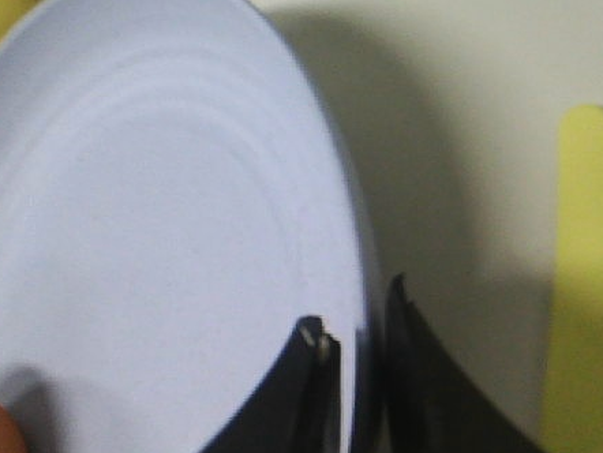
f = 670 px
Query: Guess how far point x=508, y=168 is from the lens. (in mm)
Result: About 160 mm.
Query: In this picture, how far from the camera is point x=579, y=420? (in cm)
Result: About 13.2 cm.
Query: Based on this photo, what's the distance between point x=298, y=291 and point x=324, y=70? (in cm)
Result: About 8.4 cm.
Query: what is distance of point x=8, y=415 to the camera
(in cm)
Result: About 20.4 cm.
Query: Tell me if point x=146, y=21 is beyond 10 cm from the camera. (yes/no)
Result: Yes.
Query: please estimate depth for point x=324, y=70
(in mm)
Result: About 208 mm.
